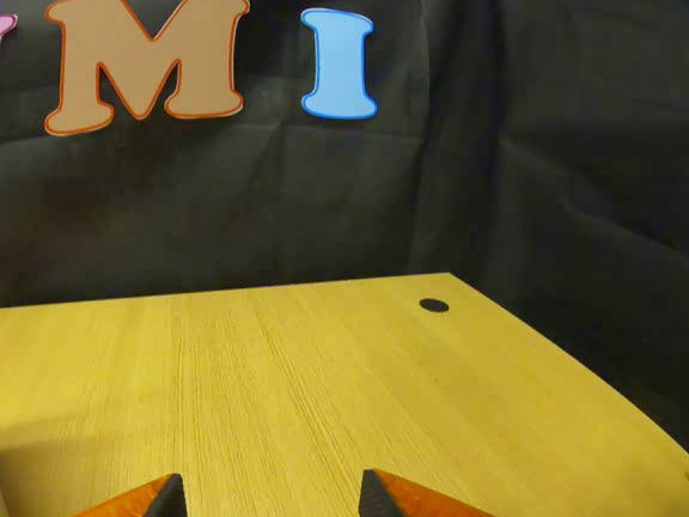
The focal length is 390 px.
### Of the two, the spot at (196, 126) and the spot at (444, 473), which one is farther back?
The spot at (196, 126)

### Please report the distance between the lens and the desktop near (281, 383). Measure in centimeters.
37.8 cm

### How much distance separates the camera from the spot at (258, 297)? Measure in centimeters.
58.3 cm

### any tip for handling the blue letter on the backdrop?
Peel it off gently by the edges.

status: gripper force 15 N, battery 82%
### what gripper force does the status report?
The status reports a gripper force of 15 N.

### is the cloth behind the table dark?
Yes, it's dark.

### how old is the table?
Can't tell the table's age from a photo.

